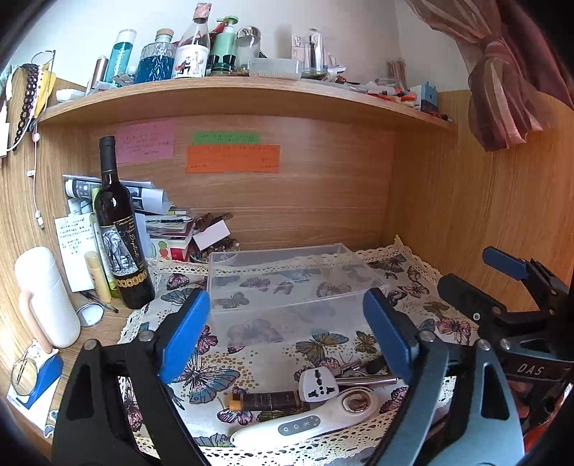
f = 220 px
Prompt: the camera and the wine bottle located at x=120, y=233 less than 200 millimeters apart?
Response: No

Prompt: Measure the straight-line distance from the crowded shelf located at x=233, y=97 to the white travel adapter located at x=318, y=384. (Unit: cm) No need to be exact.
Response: 37 centimeters

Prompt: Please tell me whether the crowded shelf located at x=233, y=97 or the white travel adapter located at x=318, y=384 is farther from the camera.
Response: The crowded shelf

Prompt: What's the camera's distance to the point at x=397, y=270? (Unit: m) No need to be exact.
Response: 0.48 meters

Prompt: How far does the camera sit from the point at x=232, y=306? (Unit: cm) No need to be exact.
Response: 34 centimeters

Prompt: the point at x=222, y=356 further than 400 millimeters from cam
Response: No

